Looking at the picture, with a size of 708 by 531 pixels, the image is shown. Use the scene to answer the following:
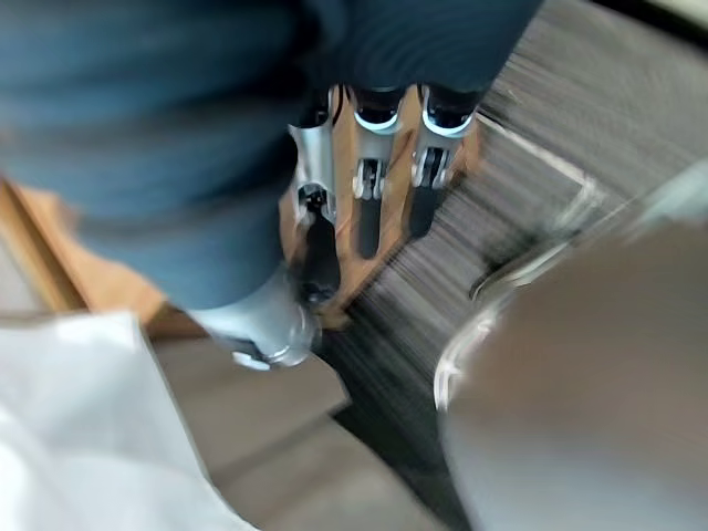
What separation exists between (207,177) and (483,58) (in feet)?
0.184

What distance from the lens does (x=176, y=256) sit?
0.076 m

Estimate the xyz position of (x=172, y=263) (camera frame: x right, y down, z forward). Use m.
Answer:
(-0.041, -0.003, 0.079)

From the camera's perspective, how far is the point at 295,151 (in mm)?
66

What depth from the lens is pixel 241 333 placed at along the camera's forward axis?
119 millimetres

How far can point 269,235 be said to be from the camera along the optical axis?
0.092 meters

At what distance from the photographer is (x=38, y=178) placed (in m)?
0.050

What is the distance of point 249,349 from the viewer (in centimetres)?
13.1

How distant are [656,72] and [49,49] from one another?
0.946 meters

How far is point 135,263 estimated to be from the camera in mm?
75

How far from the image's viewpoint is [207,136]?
50 millimetres

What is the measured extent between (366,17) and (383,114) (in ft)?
0.196

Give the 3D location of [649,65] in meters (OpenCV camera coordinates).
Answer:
(0.594, -0.415, 0.634)

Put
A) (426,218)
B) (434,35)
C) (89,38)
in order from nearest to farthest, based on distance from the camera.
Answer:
(89,38)
(434,35)
(426,218)

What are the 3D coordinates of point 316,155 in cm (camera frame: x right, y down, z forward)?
(-1.1, -4.7, 12.7)

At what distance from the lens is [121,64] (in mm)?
38

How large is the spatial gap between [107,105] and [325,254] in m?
0.104

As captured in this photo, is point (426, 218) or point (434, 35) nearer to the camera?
point (434, 35)

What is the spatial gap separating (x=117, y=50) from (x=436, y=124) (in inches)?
3.85

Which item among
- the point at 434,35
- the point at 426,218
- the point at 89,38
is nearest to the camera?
the point at 89,38

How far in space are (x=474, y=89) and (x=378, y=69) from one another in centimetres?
2.7

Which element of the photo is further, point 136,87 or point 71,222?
point 71,222
